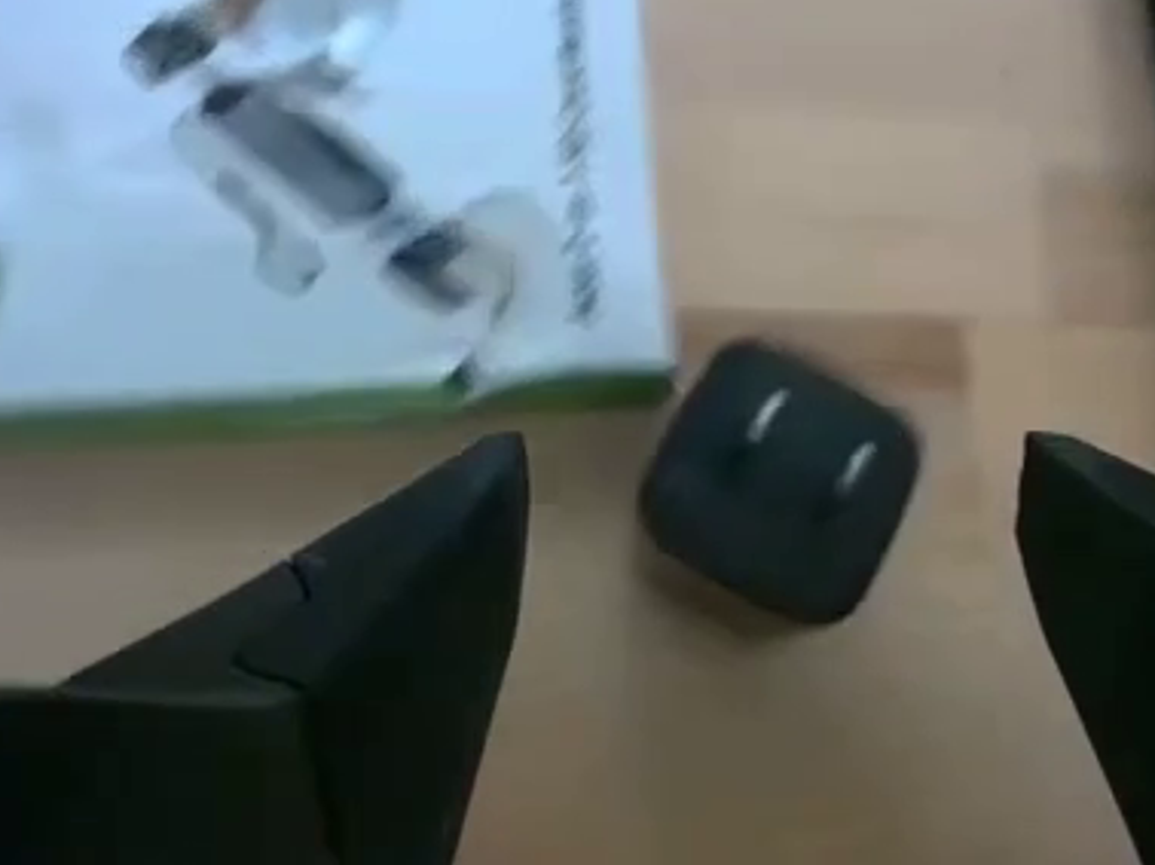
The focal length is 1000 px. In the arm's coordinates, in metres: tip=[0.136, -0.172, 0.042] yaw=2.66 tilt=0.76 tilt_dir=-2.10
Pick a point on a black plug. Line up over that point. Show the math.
Black plug: pixel (780, 515)
Where the gripper would land: (758, 549)
Error right in the picture ≈ 0.003 m
Error up in the picture ≈ 0.005 m
Picture right, in the arm's axes = (cos(yaw), sin(yaw)) = (cos(2.66), sin(2.66)) = (-0.886, 0.463)
Picture up, in the arm's axes = (-sin(yaw), cos(yaw)) = (-0.463, -0.886)
Move = error right × picture right + error up × picture up = 0.003 × (-0.886, 0.463) + 0.005 × (-0.463, -0.886) = (-0.005, -0.003) m
Target = tip + move = (0.136, -0.172) + (-0.005, -0.003) = (0.131, -0.175) m
Distance to move = √((-0.005)² + (-0.003)²) = 0.006 m
Lined up to begin with (within 0.02 m)? 0.006 < 0.02, so yes
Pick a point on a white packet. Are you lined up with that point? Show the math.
White packet: pixel (294, 197)
Where the gripper would land: (758, 549)
Error right in the picture ≈ -0.077 m
Error up in the picture ≈ 0.058 m
Picture right, in the arm's axes = (cos(yaw), sin(yaw)) = (cos(2.66), sin(2.66)) = (-0.886, 0.463)
Picture up, in the arm's axes = (-sin(yaw), cos(yaw)) = (-0.463, -0.886)
Move = error right × picture right + error up × picture up = -0.077 × (-0.886, 0.463) + 0.058 × (-0.463, -0.886) = (0.041, -0.087) m
Target = tip + move = (0.136, -0.172) + (0.041, -0.087) = (0.177, -0.259) m
Distance to move = √(0.041² + (-0.087)²) = 0.096 m
Lined up (within 0.02 m)? 0.096 ≥ 0.02, so no
